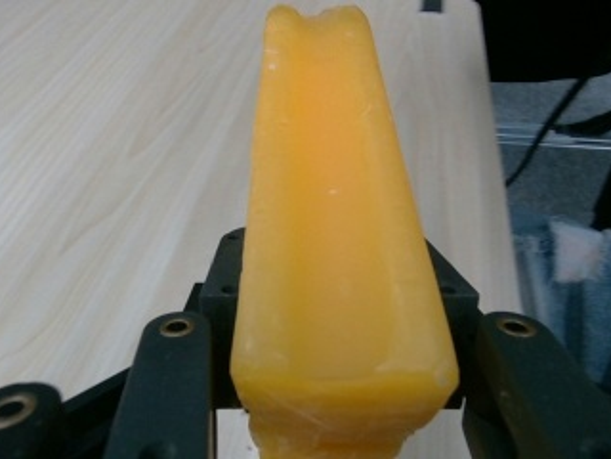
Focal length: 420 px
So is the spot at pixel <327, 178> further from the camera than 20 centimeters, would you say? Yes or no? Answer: no
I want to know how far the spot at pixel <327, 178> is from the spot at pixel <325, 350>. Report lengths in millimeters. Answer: 34 millimeters
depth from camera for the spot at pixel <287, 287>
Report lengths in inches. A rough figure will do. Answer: 3 inches
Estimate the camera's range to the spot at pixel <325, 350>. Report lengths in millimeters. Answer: 63 millimeters
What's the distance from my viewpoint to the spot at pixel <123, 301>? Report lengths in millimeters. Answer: 221 millimeters
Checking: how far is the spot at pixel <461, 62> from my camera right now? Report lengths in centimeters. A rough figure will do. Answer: 36 centimeters
